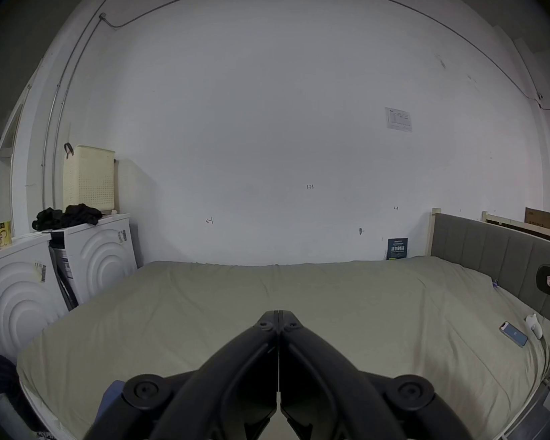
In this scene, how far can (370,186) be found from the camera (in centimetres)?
111.4

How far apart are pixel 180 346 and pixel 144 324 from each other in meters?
0.189

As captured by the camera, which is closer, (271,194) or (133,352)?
(133,352)

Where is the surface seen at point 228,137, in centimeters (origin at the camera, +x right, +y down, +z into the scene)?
(-29.4, -51.9, 110.9)

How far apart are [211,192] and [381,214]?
1.109m

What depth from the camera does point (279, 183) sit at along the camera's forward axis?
1.136 metres

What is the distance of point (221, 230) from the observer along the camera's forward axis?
1.185 m

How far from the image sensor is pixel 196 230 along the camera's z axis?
1.194 m

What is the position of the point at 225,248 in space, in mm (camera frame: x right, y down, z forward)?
(-324, 186, 1200)

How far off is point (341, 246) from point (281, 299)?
629 mm

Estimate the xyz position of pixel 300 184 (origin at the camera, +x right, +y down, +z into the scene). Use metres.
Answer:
(0.152, -0.216, 1.132)

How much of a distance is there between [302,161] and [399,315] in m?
0.947

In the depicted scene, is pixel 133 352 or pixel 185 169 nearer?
pixel 133 352

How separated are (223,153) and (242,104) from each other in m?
0.353

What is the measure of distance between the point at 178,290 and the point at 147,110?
1321 millimetres

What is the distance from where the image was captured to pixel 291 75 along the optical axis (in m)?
1.034

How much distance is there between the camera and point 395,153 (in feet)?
3.523

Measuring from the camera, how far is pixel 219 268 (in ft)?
3.436

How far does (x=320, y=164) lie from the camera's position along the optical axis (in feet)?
3.646

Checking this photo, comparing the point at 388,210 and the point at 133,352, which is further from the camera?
the point at 388,210

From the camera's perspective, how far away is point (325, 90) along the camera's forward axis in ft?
3.412
